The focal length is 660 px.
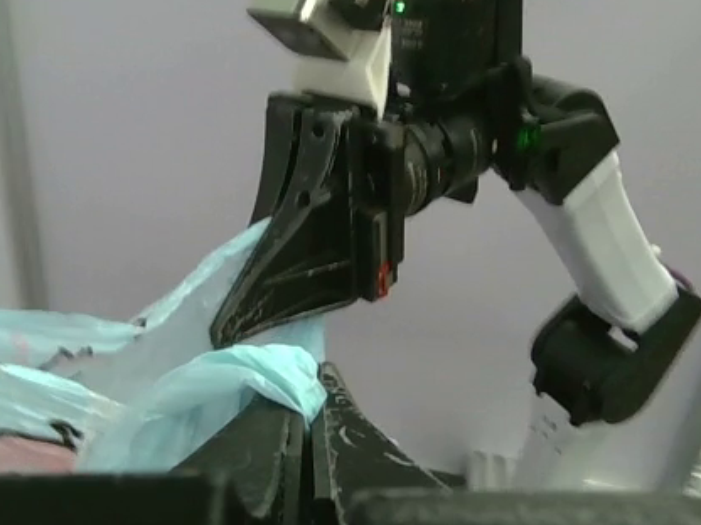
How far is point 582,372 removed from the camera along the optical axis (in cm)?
54.8

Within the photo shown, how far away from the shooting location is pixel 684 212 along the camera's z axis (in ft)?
2.81

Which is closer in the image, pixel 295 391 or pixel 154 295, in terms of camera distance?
pixel 295 391

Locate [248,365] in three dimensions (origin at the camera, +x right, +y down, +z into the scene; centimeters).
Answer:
(-1.8, 1.9, 11.6)

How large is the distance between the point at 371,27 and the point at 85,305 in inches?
33.68

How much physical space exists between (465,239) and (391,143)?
1.995 feet

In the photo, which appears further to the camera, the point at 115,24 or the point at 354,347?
the point at 354,347

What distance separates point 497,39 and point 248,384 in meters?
0.31

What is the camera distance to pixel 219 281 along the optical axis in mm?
320

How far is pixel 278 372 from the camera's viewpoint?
0.11m

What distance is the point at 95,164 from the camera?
924mm

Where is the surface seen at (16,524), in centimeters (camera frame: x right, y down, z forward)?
(-1.8, 1.4, 3.4)

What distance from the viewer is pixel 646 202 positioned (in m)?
0.86

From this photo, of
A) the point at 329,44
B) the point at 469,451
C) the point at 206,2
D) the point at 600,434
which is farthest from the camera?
the point at 469,451

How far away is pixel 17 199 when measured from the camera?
0.96 m

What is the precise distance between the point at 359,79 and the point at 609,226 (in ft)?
0.82

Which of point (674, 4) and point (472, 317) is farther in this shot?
point (472, 317)

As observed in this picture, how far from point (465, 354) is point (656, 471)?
375 mm

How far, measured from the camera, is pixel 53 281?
1010 mm

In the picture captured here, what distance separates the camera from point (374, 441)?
0.09 meters

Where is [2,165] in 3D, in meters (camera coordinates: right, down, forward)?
(-0.505, -0.141, 0.934)

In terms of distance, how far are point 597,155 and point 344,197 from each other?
19.0 cm

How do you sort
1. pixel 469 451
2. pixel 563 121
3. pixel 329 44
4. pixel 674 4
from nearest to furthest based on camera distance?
pixel 329 44 < pixel 563 121 < pixel 674 4 < pixel 469 451
